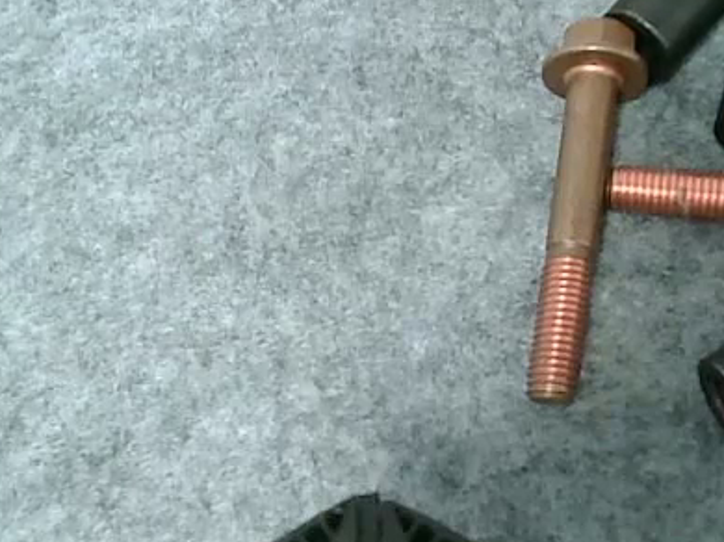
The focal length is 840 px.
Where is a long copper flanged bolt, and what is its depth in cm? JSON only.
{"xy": [594, 69], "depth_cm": 16.2}
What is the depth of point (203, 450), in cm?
16.9
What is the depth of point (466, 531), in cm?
15.6
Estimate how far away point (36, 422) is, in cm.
17.7
